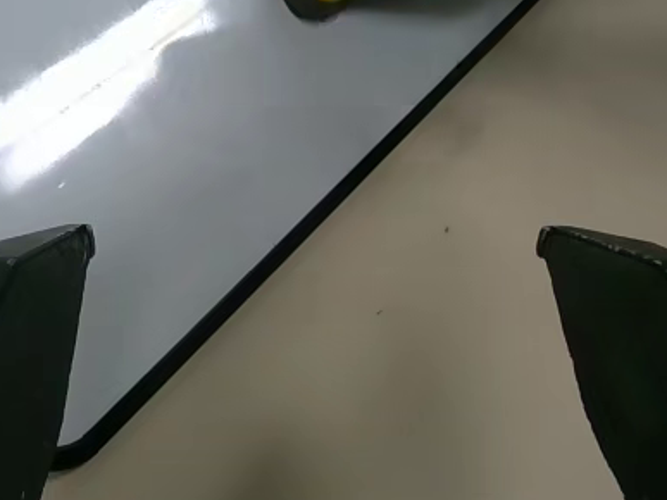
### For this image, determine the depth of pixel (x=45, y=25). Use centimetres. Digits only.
15.5

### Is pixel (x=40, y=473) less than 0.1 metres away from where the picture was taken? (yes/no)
yes

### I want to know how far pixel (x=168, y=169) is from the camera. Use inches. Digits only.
6.6

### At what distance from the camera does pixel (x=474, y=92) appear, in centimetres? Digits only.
23.4

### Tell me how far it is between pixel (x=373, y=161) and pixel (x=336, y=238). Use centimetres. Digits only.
3.0

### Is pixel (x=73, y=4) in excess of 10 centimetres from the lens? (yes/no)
yes

